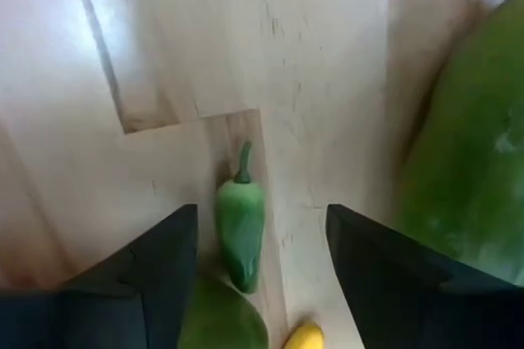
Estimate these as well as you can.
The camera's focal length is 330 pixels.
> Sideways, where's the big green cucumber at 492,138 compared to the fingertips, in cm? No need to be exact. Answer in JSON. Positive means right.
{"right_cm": 6}
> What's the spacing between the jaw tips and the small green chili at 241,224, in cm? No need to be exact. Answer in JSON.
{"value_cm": 1}
